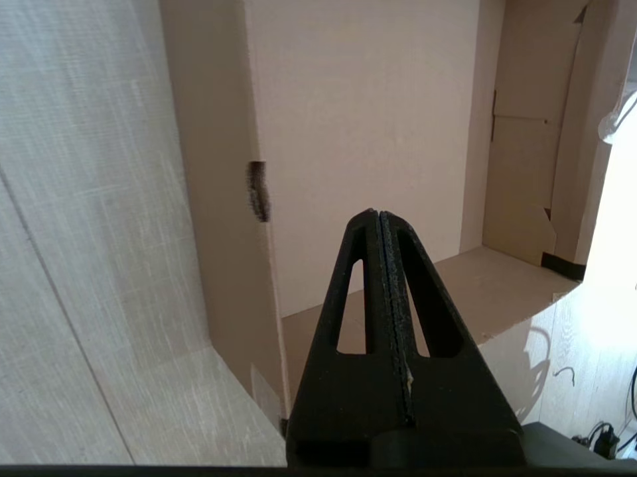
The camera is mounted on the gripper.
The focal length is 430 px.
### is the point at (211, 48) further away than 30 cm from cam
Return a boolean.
False

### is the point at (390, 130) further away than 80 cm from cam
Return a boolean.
False

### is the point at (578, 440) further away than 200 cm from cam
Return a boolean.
False

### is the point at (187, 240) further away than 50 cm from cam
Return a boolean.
False

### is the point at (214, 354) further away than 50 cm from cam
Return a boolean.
False

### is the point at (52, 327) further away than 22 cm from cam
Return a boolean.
True

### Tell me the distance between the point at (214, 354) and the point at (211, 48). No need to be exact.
23 cm.

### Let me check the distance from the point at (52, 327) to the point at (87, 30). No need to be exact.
18 cm.

